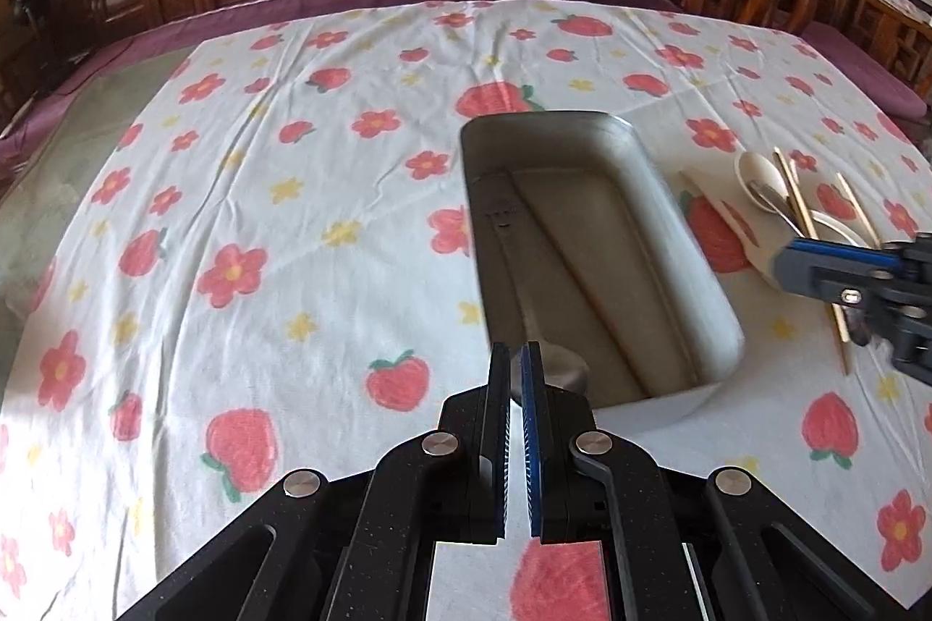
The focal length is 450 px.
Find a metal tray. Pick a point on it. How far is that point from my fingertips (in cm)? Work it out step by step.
Where the fingertips would meet: at (515, 361), depth ≈ 13.1 cm
Metal tray: at (595, 201), depth ≈ 32.3 cm
Forward = object depth - fingertip depth = 32.3 - 13.1 = 19.2 cm
Right of the fingertips ≈ 5.8 cm
Down from the fingertips ≈ -6.7 cm
Total distance = sqrt(forward^2 + right^2 + down^2) = sqrt(19.2^2 + 5.8^2 + (-6.7)^2) = 21.1 cm
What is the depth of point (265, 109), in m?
0.392
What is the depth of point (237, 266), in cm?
26.6
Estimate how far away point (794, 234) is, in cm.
31.5
